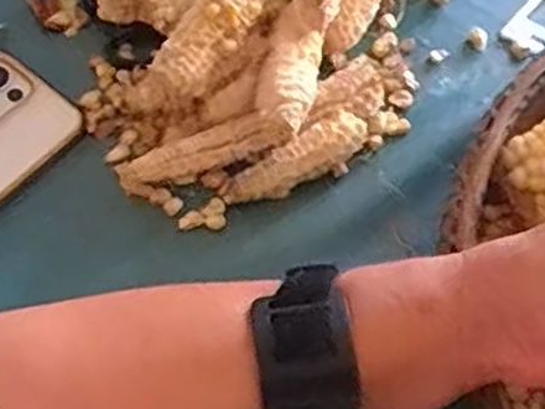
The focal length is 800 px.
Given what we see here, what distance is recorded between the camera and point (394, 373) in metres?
0.301

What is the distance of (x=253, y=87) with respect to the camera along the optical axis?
1.360 feet

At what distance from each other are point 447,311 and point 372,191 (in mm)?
140

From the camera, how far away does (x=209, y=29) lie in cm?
39.7

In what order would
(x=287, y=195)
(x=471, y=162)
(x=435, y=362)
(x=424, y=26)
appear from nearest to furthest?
(x=435, y=362)
(x=471, y=162)
(x=287, y=195)
(x=424, y=26)

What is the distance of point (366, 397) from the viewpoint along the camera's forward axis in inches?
11.65

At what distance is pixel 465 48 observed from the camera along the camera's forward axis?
488 mm

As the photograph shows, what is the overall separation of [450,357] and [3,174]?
0.240m

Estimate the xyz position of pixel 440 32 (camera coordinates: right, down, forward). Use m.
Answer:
(0.100, -0.103, 0.491)

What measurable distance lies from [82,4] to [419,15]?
20.2 cm

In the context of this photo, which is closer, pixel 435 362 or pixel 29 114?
pixel 435 362

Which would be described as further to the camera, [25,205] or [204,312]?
[25,205]

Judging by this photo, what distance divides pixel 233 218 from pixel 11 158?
12.1cm

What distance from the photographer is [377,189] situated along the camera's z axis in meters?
0.431

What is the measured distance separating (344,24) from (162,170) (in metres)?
0.133

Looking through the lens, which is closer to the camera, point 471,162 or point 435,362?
point 435,362

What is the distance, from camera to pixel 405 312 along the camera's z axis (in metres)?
0.298

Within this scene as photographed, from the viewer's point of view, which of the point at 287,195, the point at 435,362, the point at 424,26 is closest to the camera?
the point at 435,362

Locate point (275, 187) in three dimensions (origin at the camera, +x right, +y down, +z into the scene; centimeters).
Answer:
(0.1, -0.9, 41.3)

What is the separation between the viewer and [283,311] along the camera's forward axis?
0.980 ft

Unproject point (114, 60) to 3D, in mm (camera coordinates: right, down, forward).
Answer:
(-89, -82, 446)

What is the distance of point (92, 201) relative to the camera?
1.343 ft

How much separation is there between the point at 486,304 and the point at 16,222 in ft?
0.757
